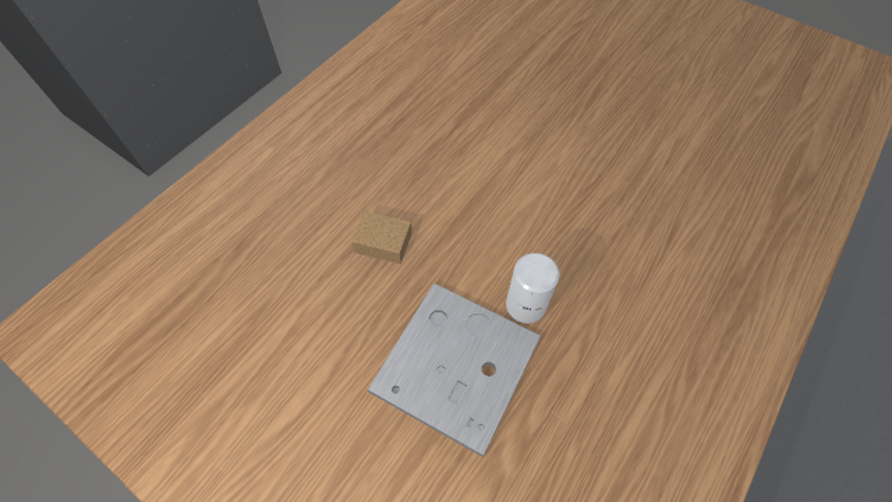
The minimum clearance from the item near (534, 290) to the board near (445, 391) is 0.010 metres.
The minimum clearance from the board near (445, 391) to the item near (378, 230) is 0.072 metres.
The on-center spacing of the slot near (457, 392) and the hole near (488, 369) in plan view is 0.060 metres.
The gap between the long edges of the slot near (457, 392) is 0.016 metres.
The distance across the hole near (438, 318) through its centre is 0.029 metres.
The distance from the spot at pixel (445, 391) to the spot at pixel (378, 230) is 0.292 metres.
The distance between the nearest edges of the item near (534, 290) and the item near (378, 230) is 0.191 metres.
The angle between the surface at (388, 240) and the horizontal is 0 deg.
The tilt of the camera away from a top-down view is 30 deg.
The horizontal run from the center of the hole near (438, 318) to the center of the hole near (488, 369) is 0.114 metres.
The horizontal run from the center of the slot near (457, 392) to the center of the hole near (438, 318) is 0.122 metres.
